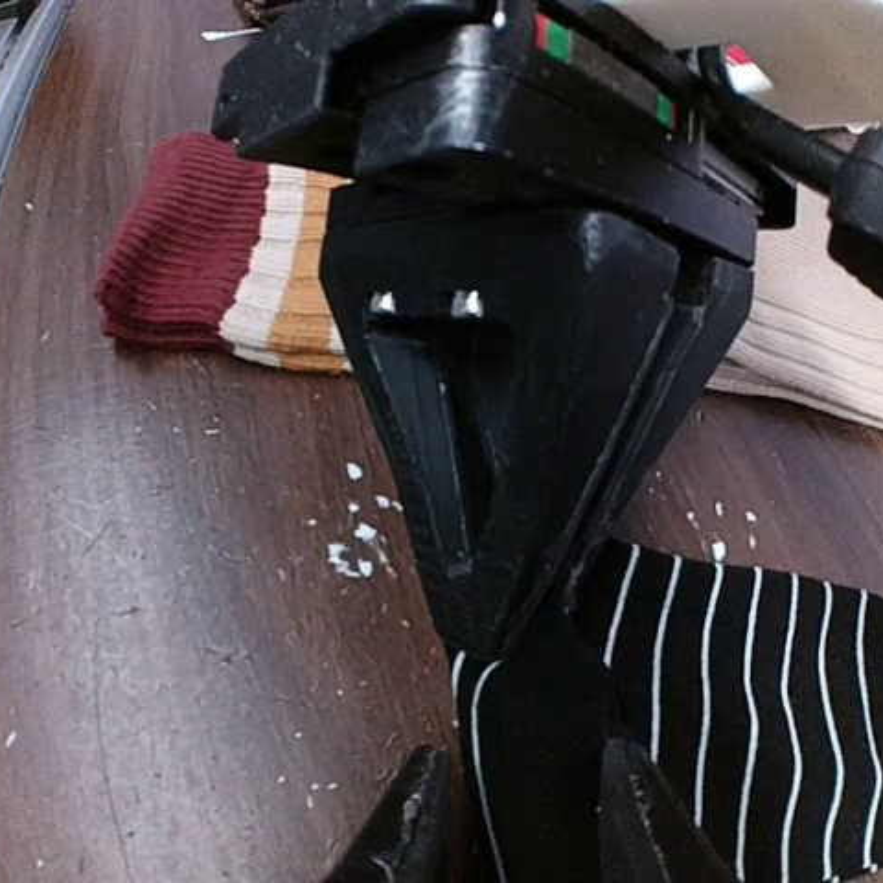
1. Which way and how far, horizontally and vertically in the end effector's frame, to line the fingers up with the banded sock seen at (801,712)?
6.5 centimetres right, then 2.3 centimetres down
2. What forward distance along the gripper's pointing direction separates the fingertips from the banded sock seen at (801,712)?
2.8 centimetres
